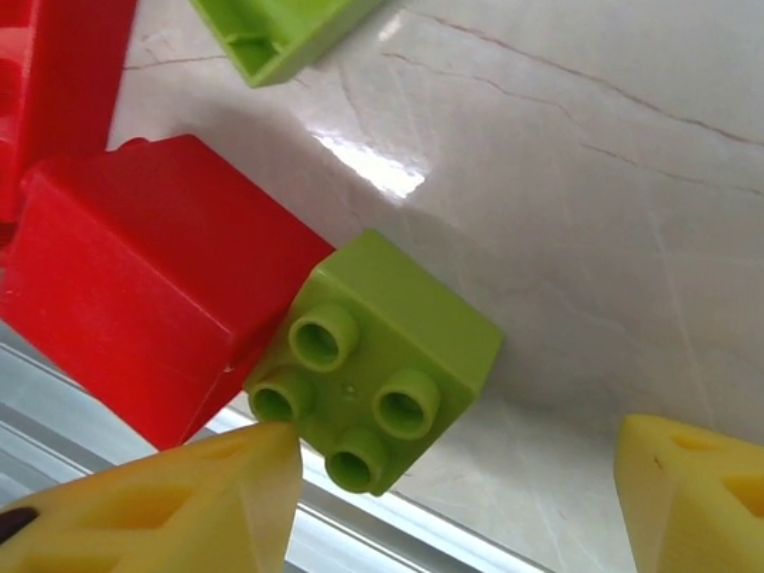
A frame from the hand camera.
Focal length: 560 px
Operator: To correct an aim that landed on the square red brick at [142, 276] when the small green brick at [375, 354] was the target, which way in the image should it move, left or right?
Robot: Right.
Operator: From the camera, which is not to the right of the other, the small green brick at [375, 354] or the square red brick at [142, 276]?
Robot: The square red brick.
